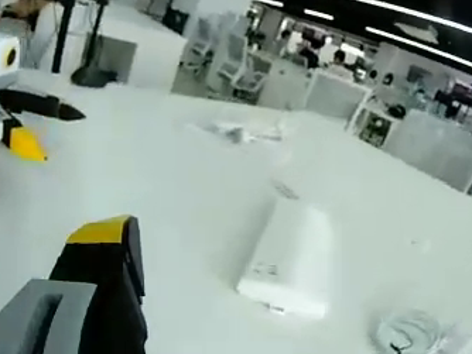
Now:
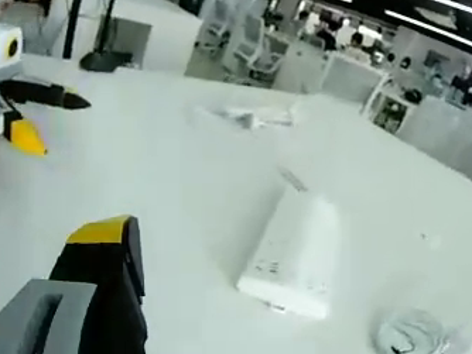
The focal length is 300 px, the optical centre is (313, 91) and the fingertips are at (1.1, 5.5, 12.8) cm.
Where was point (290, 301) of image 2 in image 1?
[289, 301]
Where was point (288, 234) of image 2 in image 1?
[284, 240]
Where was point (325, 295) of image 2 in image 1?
[324, 295]
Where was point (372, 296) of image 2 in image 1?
[366, 300]
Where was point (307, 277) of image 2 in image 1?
[304, 280]
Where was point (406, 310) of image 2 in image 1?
[404, 311]
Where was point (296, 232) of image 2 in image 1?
[291, 238]
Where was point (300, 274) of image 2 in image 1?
[297, 276]
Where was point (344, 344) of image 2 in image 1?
[342, 343]
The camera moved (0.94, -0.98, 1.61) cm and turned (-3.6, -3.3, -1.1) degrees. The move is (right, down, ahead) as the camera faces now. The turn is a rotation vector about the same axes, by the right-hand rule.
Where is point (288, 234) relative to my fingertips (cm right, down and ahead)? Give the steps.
In image 1: (284, 240)
Lens distortion: too large to triangulate
Depth by eye ≈ 31.2 cm
Right of the camera ≈ -2.8 cm
Down from the camera ≈ 16.3 cm
Offset = (right, down, depth) - fingertips = (-2.8, 16.3, 31.2) - (1.1, 5.5, 12.8) = (-3.9, 10.8, 18.4) cm
If I closed now, would that point be between the fingertips? no
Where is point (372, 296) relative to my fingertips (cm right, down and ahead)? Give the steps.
In image 1: (366, 300)
Lens distortion: noticeable, but triangulation still works here
Without the rotation = (366, 300) rotated by (3.6, 3.3, 1.1) degrees = (378, 276)
Parallax in y = 276 - 296 = -20 px
Pixels from centre = 276 - 91 = 185 px
Depth = (focal length × move down - pixels from centre × move ahead) / parallax = (300 × (-0.98) - 185 × 1.61) / (-20) = (-294 - 297.85) / (-20) = -591.85 / (-20) = 29.6 cm
Right of the camera ≈ 7.1 cm
Down from the camera ≈ 25.0 cm
Offset = (right, down, depth) - fingertips = (7.1, 25.0, 29.6) - (1.1, 5.5, 12.8) = (6.0, 19.5, 16.8) cm
If I closed now, would that point be between the fingertips? no
